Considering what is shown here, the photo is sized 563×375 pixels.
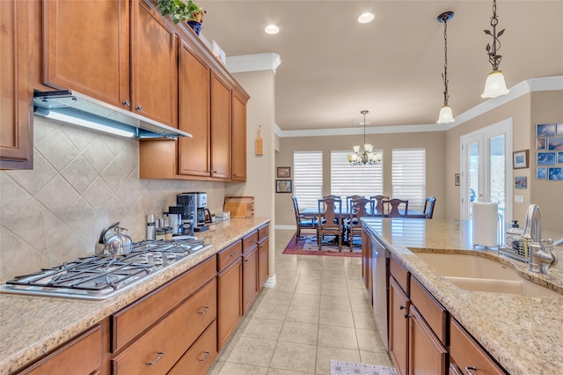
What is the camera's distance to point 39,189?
1209mm

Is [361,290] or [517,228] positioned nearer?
[517,228]

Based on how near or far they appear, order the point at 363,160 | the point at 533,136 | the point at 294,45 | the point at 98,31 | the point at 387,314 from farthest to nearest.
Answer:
the point at 363,160 → the point at 533,136 → the point at 294,45 → the point at 387,314 → the point at 98,31

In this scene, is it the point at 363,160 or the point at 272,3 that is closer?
the point at 272,3

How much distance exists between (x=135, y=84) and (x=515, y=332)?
192 cm

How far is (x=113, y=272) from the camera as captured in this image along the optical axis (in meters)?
1.13

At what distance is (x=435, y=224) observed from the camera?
2.74 metres

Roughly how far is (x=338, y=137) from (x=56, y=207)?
6.89 meters

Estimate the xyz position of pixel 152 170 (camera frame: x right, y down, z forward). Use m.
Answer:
(-0.96, -0.13, 1.87)

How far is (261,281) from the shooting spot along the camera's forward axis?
288 cm

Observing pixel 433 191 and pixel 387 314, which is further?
pixel 433 191

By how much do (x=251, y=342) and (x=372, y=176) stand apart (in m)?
6.03

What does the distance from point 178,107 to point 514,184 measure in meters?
5.37

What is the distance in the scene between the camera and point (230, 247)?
1.99m

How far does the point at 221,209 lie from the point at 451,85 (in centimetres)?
426

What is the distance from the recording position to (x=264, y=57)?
3.24 metres

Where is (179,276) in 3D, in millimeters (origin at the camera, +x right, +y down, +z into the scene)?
(-528, 464, 1308)

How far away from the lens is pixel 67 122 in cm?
135

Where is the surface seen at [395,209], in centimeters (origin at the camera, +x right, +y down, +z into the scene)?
(231, 44, 511)

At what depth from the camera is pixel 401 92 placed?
4520mm

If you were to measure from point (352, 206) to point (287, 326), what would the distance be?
3.39m

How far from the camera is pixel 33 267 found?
3.85 ft

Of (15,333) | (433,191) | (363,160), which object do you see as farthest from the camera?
(433,191)
